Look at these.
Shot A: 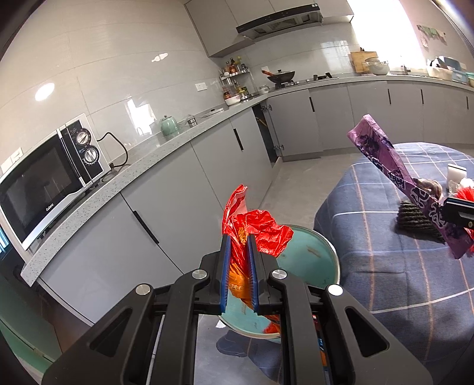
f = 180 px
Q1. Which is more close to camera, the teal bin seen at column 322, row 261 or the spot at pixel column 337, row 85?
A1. For the teal bin seen at column 322, row 261 versus the spot at pixel column 337, row 85, closer to the camera is the teal bin seen at column 322, row 261.

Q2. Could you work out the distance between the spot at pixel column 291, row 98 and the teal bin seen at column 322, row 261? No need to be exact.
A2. The 3D distance between the spot at pixel column 291, row 98 and the teal bin seen at column 322, row 261 comes to 1.66 metres.

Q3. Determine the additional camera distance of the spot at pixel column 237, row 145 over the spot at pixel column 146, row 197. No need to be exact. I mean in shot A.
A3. The depth of the spot at pixel column 237, row 145 exceeds that of the spot at pixel column 146, row 197 by 0.54 metres.

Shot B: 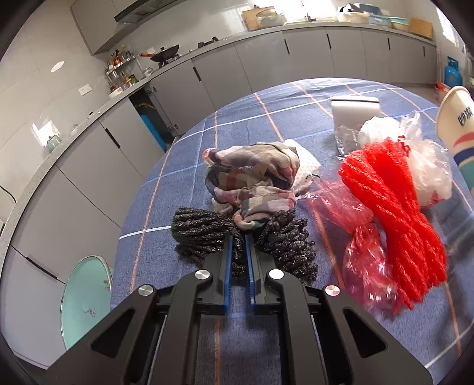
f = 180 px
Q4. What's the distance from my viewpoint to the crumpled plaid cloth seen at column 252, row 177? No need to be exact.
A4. The crumpled plaid cloth seen at column 252, row 177 has a depth from the camera of 0.13 metres.

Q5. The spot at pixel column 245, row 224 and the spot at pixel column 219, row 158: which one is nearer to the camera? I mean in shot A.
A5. Measured from the camera, the closer of the spot at pixel column 245, row 224 and the spot at pixel column 219, row 158 is the spot at pixel column 245, row 224.

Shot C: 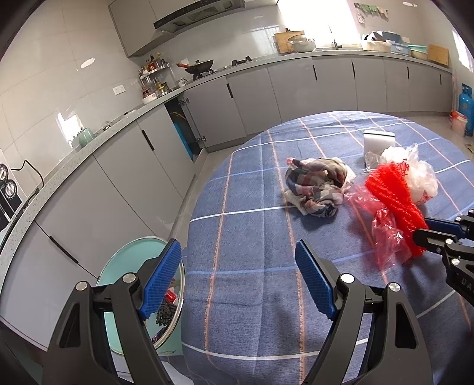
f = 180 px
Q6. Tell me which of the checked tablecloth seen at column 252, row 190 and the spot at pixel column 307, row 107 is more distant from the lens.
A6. Between the checked tablecloth seen at column 252, row 190 and the spot at pixel column 307, row 107, the greater distance from the camera belongs to the spot at pixel column 307, row 107.

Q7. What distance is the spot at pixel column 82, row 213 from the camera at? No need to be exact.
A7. From the viewpoint of this photo, the spot at pixel column 82, row 213 is 0.51 metres away.

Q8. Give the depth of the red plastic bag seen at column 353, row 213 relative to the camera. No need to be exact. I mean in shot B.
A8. The red plastic bag seen at column 353, row 213 lies at roughly 0.10 metres from the camera.

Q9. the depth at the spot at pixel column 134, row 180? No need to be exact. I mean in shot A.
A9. From the lens, the spot at pixel column 134, row 180 is about 0.54 metres away.

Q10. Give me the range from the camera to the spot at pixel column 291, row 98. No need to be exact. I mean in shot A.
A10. Seen from the camera, the spot at pixel column 291, row 98 lies at a depth of 1.53 metres.

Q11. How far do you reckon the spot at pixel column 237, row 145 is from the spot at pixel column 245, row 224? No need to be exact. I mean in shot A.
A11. As the crow flies, the spot at pixel column 237, row 145 to the spot at pixel column 245, row 224 is 1.04 metres.

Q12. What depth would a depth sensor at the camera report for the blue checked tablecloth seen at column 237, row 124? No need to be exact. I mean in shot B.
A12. In camera coordinates, the blue checked tablecloth seen at column 237, row 124 has a depth of 0.29 metres.

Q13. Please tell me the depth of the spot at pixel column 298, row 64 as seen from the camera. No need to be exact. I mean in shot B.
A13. Looking through the camera, the spot at pixel column 298, row 64 is about 1.26 metres away.

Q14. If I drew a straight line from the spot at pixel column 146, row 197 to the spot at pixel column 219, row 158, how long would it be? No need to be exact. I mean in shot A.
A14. The vector from the spot at pixel column 146, row 197 to the spot at pixel column 219, row 158 has a length of 0.48 metres.

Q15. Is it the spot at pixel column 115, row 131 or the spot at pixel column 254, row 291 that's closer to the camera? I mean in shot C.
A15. Between the spot at pixel column 115, row 131 and the spot at pixel column 254, row 291, the one more in the foreground is the spot at pixel column 254, row 291.

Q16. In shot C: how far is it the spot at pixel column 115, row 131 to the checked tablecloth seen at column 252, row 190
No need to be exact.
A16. Measured in 3D, the distance from the spot at pixel column 115, row 131 to the checked tablecloth seen at column 252, row 190 is 0.80 metres.

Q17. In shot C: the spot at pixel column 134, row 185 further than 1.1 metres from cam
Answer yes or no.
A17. no

